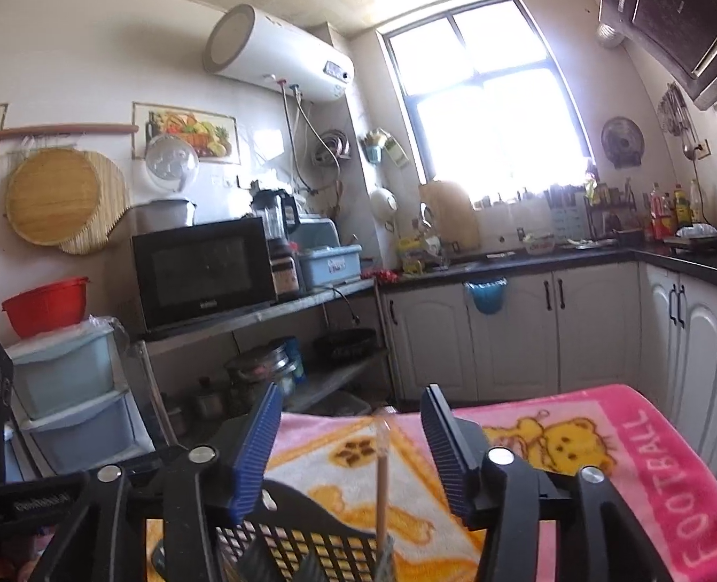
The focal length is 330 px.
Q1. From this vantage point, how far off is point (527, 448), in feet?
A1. 1.2

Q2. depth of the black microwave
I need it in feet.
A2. 2.7

